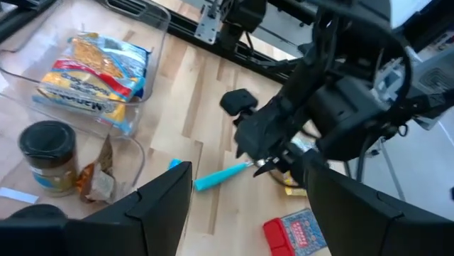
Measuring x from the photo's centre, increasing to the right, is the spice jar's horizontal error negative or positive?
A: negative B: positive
A: negative
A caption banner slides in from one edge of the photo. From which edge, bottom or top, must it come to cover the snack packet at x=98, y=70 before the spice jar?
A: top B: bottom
A: top
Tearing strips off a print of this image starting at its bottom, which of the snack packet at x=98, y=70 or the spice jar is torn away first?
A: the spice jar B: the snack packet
A: the spice jar
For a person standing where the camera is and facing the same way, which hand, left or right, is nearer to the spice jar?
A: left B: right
A: left
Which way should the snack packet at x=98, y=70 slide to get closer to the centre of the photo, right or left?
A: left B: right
B: right
